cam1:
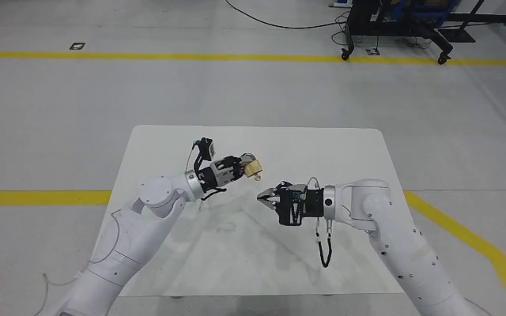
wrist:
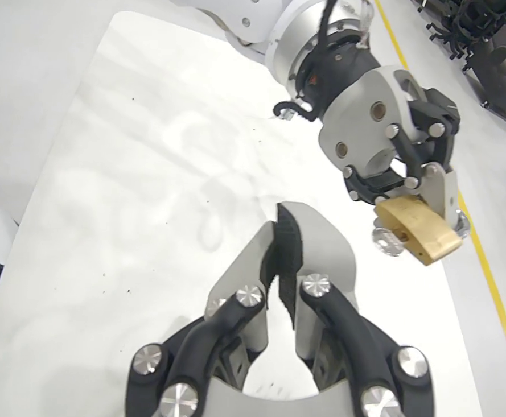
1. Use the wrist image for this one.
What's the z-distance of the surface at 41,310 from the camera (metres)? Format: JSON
{"answer_m": 0.250}
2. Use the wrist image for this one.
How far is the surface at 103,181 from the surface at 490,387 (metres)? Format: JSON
{"answer_m": 1.935}
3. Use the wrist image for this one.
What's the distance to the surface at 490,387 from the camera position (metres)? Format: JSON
{"answer_m": 1.211}
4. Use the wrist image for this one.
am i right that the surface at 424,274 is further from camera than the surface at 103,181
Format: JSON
{"answer": true}
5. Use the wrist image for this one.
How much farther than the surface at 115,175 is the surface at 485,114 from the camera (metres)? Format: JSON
{"answer_m": 2.758}
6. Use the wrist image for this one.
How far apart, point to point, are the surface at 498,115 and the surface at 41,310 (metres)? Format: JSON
{"answer_m": 4.802}
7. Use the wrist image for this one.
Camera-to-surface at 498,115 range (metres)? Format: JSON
{"answer_m": 3.286}
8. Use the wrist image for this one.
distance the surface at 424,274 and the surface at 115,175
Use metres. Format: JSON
{"answer_m": 0.489}
